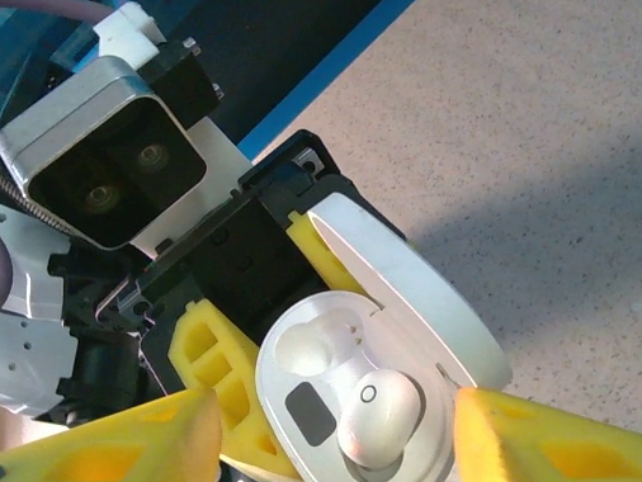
> Estimate the true distance between the surface at column 509, row 39 and the surface at column 574, row 50. (Unit: inches) Answer in a sentence.
distance from the surface at column 509, row 39 to the surface at column 574, row 50 is roughly 2.9 inches
> Tell me the distance from the viewpoint to the surface at column 117, row 280. (Unit: inches) Answer in a sentence.
The surface at column 117, row 280 is at a depth of 11.0 inches.
> Could you estimate how far the surface at column 147, row 467 is from the camera in inches? Answer in a sentence.
The surface at column 147, row 467 lies at roughly 2.5 inches from the camera.
> At what distance from the camera does the surface at column 141, row 61 appear in inches? Answer in a sentence.
The scene depth at the surface at column 141, row 61 is 5.7 inches.
> What depth does the camera see the surface at column 163, row 279 at in inches? Answer in a sentence.
By my estimate, the surface at column 163, row 279 is 6.7 inches from the camera.
